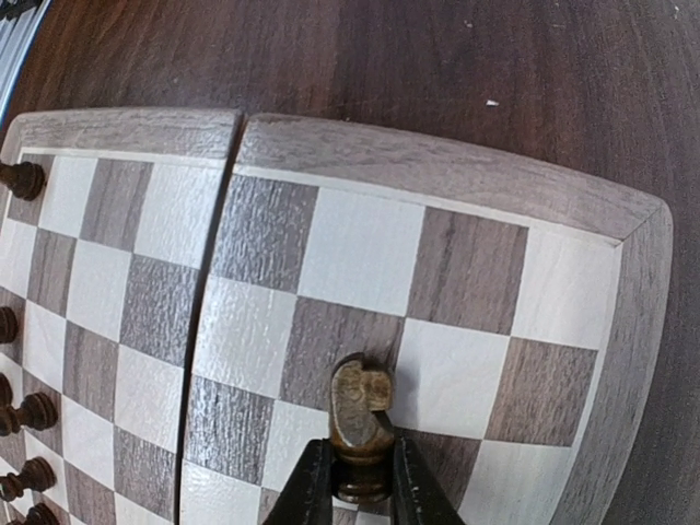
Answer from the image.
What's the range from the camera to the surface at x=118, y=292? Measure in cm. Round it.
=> 11cm.
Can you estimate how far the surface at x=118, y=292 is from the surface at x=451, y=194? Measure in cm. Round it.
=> The distance is about 11cm.
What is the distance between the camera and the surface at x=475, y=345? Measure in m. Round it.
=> Depth: 0.09m.
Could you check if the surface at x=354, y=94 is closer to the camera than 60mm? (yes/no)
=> no
